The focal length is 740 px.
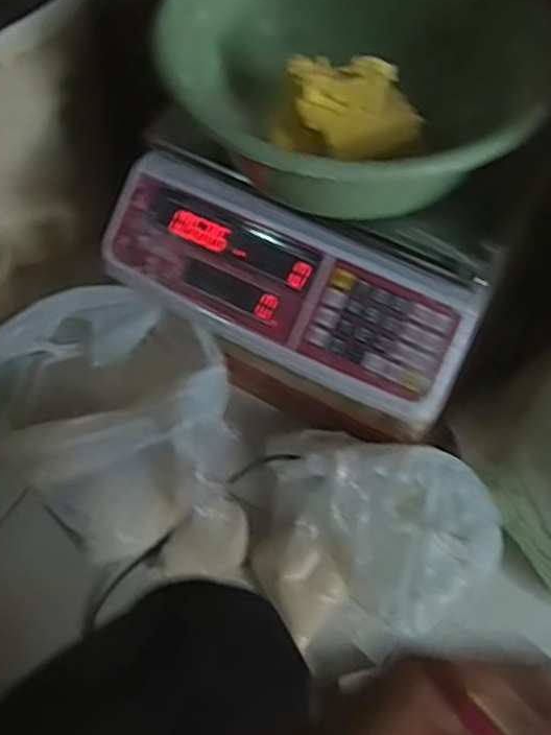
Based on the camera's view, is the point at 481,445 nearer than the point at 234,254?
No

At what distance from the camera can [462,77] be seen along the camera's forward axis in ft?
1.98

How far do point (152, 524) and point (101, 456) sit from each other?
0.264ft

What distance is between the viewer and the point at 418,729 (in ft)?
0.81

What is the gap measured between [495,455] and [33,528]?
469mm

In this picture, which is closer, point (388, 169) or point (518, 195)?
point (388, 169)

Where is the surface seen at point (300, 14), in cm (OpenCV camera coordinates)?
(2.2, -31.0, 62.3)

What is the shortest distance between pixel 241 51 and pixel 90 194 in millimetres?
326

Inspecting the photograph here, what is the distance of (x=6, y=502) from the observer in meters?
0.77

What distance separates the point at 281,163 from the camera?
47.8 cm

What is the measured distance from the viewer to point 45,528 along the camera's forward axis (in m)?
0.77

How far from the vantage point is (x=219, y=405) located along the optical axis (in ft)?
2.34

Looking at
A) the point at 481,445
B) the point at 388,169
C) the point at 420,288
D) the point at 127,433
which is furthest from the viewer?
the point at 481,445

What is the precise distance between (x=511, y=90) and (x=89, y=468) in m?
0.50

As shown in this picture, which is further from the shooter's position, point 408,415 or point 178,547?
point 178,547

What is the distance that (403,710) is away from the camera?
0.25 metres

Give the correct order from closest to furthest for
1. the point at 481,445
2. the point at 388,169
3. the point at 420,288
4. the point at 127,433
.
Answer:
1. the point at 388,169
2. the point at 420,288
3. the point at 127,433
4. the point at 481,445

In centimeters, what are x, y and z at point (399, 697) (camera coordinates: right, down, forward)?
(4.1, 10.8, 25.5)

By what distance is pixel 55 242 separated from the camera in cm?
90.5

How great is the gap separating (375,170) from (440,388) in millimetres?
189

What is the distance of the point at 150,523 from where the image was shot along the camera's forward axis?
72.1 centimetres

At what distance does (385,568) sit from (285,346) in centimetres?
22.2

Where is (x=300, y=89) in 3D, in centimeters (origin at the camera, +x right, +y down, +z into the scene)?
(1.9, -21.0, 54.1)
